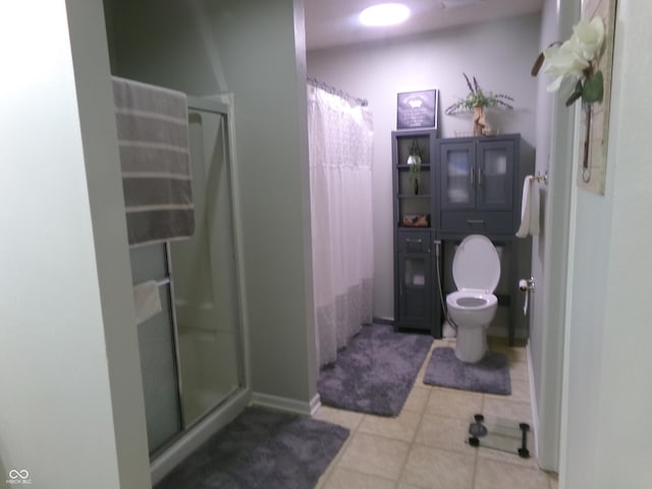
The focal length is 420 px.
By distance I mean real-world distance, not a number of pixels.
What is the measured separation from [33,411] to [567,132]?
234 cm

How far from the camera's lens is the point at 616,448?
30.5 inches

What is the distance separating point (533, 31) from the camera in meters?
3.20

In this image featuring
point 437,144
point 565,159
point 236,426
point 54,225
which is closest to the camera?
point 54,225

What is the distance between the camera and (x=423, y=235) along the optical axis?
3.57 meters

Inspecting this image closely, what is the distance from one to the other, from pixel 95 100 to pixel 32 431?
1233mm

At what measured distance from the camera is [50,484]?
1562 millimetres

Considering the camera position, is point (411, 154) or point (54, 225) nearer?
point (54, 225)

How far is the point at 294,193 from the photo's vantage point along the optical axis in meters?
2.40

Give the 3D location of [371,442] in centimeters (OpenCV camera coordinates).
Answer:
(24, 106, 225)

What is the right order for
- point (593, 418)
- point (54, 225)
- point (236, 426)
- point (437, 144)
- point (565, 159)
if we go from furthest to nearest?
point (437, 144), point (236, 426), point (565, 159), point (54, 225), point (593, 418)

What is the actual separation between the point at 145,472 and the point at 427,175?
2994 mm

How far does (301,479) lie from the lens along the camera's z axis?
1.99 meters

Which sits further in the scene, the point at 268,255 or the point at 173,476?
the point at 268,255

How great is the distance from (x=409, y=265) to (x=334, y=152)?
4.19 feet

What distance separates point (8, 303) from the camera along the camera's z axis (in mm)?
1498

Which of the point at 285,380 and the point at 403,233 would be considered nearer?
the point at 285,380

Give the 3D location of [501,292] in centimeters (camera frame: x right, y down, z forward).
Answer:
(148, 41, 356)

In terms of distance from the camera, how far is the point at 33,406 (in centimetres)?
154

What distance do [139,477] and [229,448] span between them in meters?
0.83

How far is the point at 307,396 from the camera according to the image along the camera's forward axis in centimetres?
253

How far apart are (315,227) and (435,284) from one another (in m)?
1.32

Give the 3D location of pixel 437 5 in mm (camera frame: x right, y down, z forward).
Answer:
(770, -1649, 2914)
